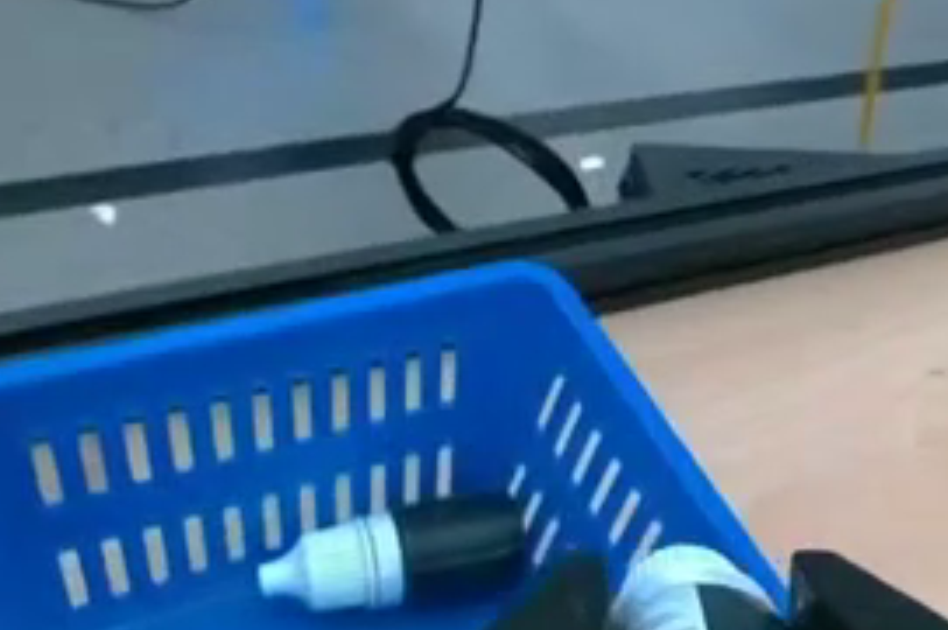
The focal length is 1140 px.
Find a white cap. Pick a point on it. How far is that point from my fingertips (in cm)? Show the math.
Where the fingertips would meet: at (695, 592), depth ≈ 11.0 cm
White cap: at (337, 572), depth ≈ 20.5 cm
Ahead = object depth − fingertip depth = 20.5 − 11.0 = 9.5 cm
Right of the fingertips ≈ -5.6 cm
Down from the fingertips ≈ 1.3 cm
Total distance = √(ahead² + right² + down²) = √(9.5² + (-5.6)² + 1.3²) = 11.1 cm
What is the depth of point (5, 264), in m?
1.41
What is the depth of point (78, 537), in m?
0.19
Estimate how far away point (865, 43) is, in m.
2.21
